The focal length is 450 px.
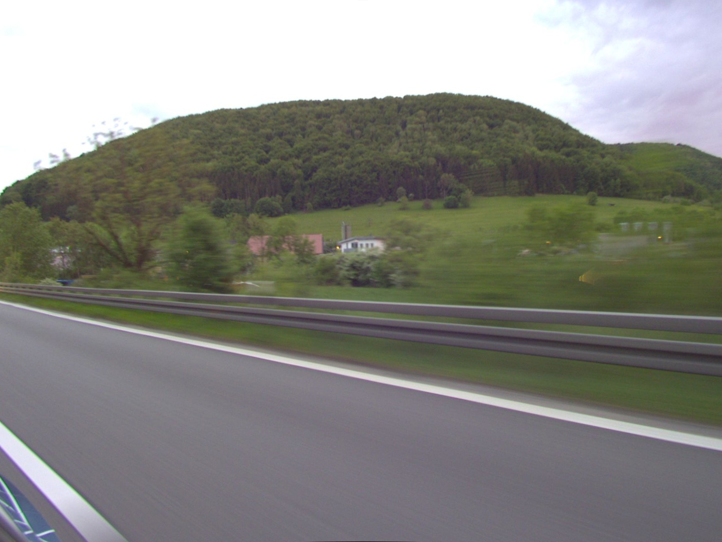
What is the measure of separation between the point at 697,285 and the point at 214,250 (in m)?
22.2

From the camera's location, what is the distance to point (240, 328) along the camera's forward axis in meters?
10.4

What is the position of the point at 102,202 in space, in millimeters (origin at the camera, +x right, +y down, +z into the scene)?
(-18178, -4686, 31865)

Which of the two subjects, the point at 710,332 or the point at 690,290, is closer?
the point at 710,332

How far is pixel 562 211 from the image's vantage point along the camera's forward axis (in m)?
58.2

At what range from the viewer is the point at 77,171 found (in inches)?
1103

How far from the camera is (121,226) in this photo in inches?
1294

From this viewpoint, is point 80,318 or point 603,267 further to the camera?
point 80,318

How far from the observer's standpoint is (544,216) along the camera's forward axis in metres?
61.3

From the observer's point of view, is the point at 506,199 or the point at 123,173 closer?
the point at 506,199

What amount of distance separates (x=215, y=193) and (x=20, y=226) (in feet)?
164

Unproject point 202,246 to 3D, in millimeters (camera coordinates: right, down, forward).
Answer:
(-8526, -1263, 24348)

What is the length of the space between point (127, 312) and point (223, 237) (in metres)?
10.4

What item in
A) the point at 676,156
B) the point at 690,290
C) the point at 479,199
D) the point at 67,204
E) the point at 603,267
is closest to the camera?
the point at 690,290

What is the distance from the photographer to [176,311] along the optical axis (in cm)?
1199

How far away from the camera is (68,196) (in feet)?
98.5

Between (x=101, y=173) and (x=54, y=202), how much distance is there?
459cm

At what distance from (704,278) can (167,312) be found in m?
12.3

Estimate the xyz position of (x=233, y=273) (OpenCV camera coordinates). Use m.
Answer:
(-6.99, 0.17, 24.88)

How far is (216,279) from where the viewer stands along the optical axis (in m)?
24.4

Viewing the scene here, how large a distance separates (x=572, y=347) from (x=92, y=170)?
103 feet

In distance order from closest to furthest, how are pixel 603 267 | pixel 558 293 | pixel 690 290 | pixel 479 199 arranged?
pixel 690 290 → pixel 603 267 → pixel 558 293 → pixel 479 199

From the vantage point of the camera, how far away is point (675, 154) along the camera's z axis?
13.5 m
